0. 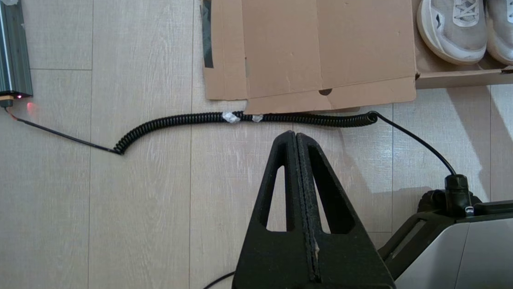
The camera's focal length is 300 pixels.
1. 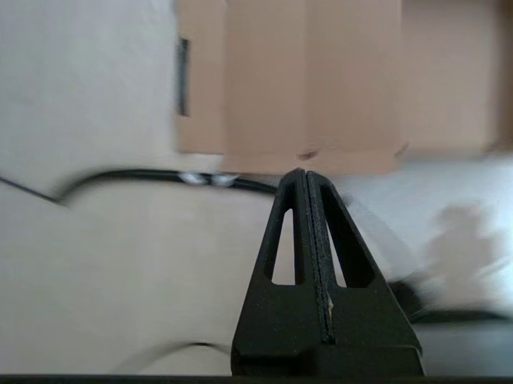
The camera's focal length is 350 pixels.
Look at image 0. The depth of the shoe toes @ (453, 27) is 0.546 m.
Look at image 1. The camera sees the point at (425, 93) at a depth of 0.678 m.
